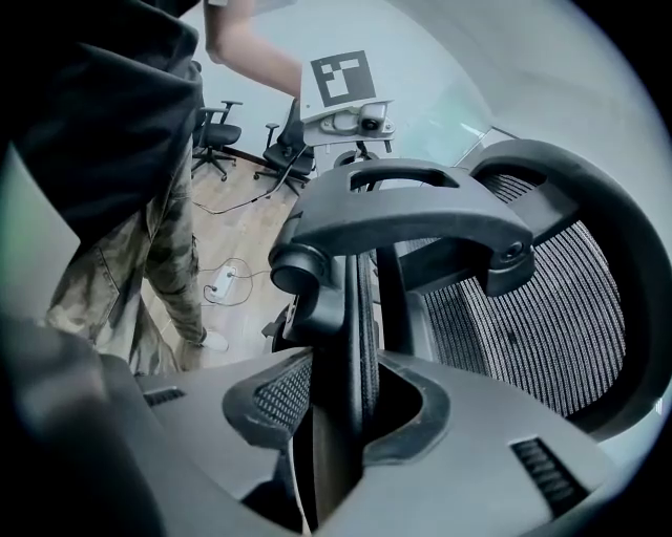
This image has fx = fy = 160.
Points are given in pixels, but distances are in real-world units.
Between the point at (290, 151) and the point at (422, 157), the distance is 179.5 centimeters.
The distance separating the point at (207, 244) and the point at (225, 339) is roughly 74.7 centimeters.
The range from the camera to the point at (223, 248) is 109.3 centimeters.
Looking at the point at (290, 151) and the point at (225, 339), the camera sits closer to the point at (225, 339).
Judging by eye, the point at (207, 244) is 103.5 centimeters from the camera.
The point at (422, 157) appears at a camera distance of 183.7 centimeters.
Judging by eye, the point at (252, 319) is 95.6 centimeters from the camera.
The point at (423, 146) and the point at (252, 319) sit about 278.2 centimeters from each other.
